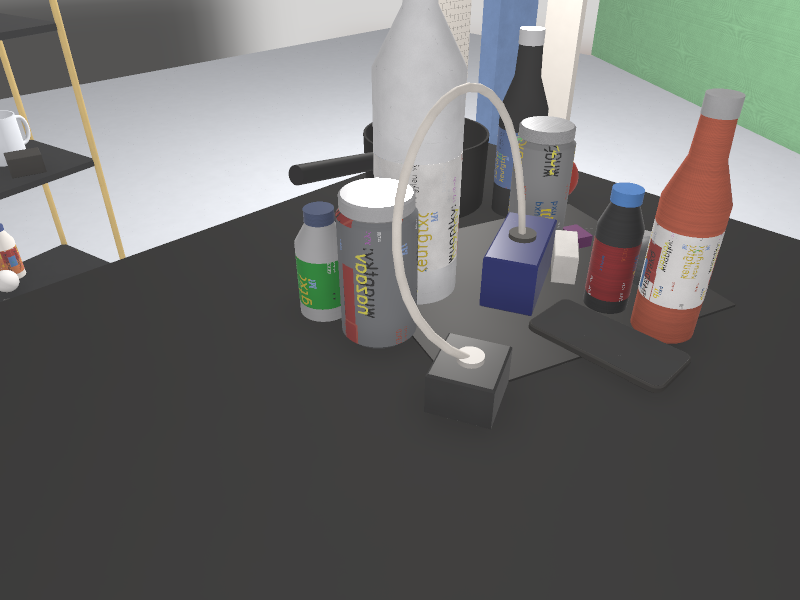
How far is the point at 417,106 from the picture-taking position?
1.845 ft

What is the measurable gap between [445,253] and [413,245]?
3.77 inches

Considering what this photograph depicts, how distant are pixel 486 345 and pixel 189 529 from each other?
271mm

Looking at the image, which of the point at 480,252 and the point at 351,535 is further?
the point at 480,252

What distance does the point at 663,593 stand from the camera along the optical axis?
0.405 metres

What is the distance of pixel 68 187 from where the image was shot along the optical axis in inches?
118.46

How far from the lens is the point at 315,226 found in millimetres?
607

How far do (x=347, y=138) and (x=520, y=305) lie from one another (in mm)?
3101

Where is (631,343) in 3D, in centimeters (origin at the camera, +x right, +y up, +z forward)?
(22.0, -4.1, 60.6)

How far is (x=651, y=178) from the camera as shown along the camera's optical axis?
3.106 meters

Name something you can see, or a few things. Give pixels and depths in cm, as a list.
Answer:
- bottle [615,250]: 62.3 cm
- block [565,257]: 69.4 cm

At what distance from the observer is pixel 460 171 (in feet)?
2.054

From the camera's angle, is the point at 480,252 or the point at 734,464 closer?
the point at 734,464

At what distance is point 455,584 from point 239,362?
0.961ft

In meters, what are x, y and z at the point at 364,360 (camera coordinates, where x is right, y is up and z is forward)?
(-0.033, -0.057, 0.602)

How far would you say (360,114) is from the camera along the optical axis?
395.9 cm

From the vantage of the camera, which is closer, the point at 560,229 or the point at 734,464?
the point at 734,464

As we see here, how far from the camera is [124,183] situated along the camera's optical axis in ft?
10.004
